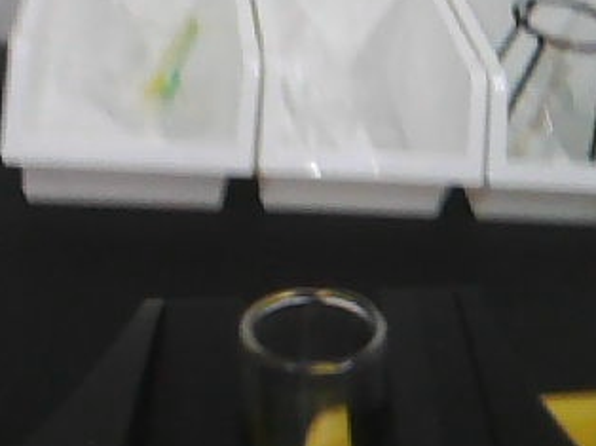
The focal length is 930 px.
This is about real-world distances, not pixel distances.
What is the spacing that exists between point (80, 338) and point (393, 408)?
48.5cm

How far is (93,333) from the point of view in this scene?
1.829ft

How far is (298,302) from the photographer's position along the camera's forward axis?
0.105m

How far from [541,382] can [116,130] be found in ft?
1.139

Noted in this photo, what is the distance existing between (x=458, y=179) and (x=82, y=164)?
0.811ft

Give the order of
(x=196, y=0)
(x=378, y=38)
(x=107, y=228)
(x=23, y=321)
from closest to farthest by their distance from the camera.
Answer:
(x=23, y=321) → (x=107, y=228) → (x=196, y=0) → (x=378, y=38)

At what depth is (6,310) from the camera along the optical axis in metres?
0.560

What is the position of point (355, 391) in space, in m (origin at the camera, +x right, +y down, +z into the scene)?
(0.006, 0.017, 0.096)

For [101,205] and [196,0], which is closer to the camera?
[101,205]

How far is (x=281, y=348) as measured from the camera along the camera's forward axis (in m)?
0.099

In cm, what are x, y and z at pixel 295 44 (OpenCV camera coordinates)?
(-0.2, -15.2, 78.9)

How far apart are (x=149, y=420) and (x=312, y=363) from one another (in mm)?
18

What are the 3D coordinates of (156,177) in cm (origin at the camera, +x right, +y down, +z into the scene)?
(-9.3, -3.0, 61.9)

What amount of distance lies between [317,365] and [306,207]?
568 millimetres

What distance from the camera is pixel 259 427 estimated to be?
0.093m

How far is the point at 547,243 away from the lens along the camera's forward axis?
0.686 m

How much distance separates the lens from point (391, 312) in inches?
4.11

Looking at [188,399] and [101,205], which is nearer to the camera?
[188,399]

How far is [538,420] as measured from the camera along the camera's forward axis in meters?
0.081

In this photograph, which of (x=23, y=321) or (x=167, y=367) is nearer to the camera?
(x=167, y=367)

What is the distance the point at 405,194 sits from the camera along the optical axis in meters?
0.659

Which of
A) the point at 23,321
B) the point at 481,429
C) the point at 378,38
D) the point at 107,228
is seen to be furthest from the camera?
the point at 378,38
